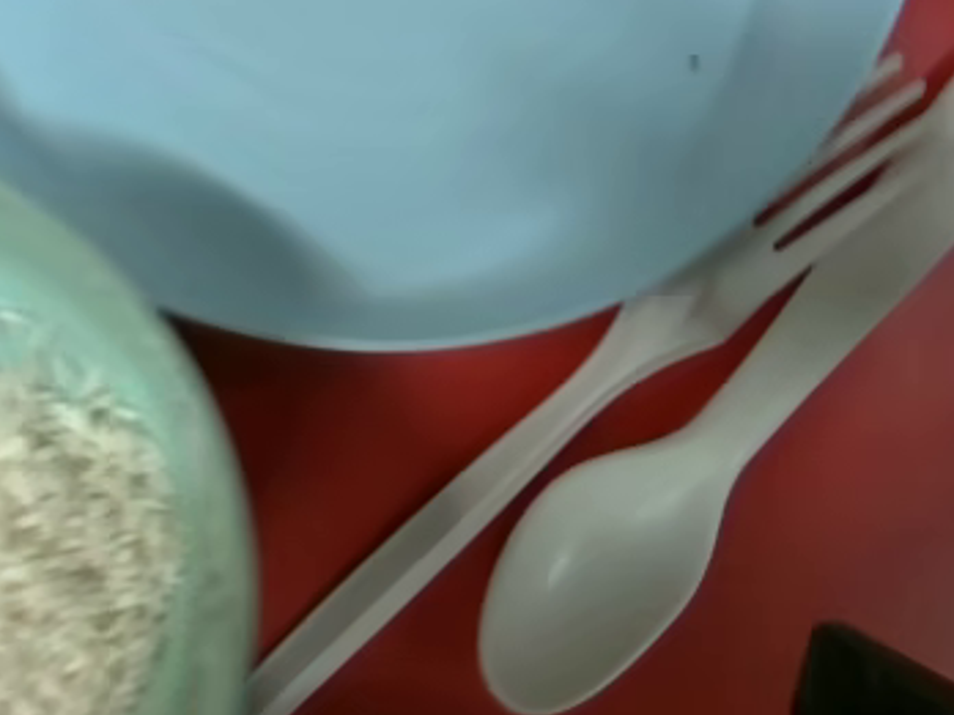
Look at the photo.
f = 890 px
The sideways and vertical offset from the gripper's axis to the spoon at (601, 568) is 1.6 inches to the right and 1.2 inches down.
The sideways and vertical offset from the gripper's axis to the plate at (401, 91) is 0.2 inches to the right and 1.8 inches up.
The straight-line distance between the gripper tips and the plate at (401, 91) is 3.9 inches.
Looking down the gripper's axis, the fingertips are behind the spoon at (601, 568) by 2.1 inches.
